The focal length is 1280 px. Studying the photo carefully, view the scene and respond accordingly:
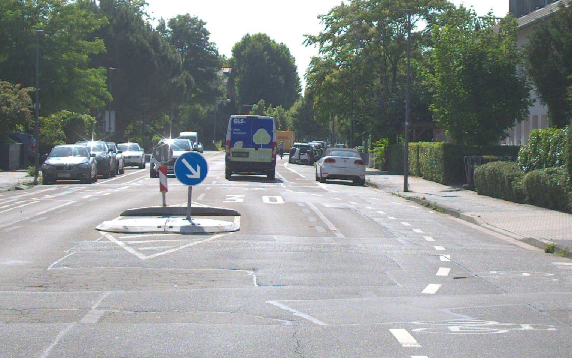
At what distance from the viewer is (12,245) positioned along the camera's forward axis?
1860 cm

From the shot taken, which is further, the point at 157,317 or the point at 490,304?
the point at 490,304

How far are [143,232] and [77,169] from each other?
85.1 ft

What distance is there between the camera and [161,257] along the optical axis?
1649cm

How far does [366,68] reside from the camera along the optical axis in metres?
68.0

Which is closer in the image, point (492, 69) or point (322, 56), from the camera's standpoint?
point (492, 69)

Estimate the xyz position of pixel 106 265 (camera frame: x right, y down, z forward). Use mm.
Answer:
(-2211, 1058, 15767)

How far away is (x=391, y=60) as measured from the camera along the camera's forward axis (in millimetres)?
69627

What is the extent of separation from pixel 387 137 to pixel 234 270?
6445 cm

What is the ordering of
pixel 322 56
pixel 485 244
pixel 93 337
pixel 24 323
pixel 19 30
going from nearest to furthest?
pixel 93 337
pixel 24 323
pixel 485 244
pixel 19 30
pixel 322 56

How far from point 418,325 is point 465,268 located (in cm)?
519

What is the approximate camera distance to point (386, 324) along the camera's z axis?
10.9 m

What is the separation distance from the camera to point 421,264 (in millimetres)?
16270

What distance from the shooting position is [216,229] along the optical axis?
21.7 meters

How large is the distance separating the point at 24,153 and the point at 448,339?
50.5 m

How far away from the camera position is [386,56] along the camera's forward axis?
6714cm

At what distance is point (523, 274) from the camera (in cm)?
1523

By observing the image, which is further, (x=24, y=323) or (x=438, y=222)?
(x=438, y=222)

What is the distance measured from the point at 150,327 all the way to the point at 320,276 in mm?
4394

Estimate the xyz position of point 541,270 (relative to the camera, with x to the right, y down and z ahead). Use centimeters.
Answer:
(317, 112, 1588)

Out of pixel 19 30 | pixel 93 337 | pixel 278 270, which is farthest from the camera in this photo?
pixel 19 30

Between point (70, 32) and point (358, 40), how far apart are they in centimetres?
1584

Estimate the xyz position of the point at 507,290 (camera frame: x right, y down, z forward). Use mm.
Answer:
(2340, 1173, 13570)
